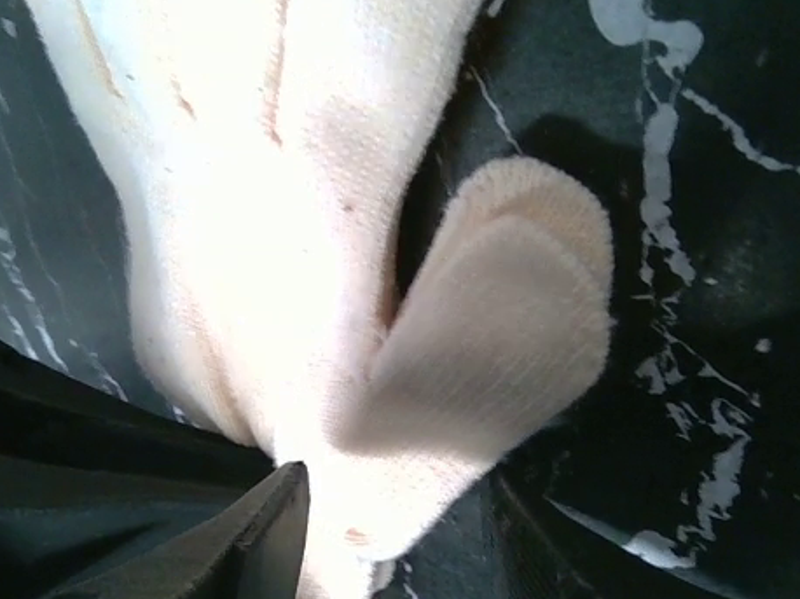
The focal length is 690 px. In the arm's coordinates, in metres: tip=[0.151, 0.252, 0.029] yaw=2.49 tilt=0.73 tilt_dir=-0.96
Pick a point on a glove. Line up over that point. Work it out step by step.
Glove: at (320, 276)
Spot straight below the gripper: (402, 472)
Offset right in the image ≈ -0.024 m
Offset up in the image ≈ 0.038 m
Image right, in the arm's axes = (cos(yaw), sin(yaw)) = (cos(2.49), sin(2.49)) = (-0.795, 0.606)
Image up, in the arm's axes = (-sin(yaw), cos(yaw)) = (-0.606, -0.795)
Move = offset right · image right + offset up · image up = -0.024 · (-0.795, 0.606) + 0.038 · (-0.606, -0.795) = (-0.004, -0.045) m
Target = tip + move = (0.151, 0.252) + (-0.004, -0.045) = (0.147, 0.207) m
Length of the move = √((-0.004)² + (-0.045)²) = 0.045 m
Lined up to begin with (within 0.02 m)? 0.045 ≥ 0.02, so no
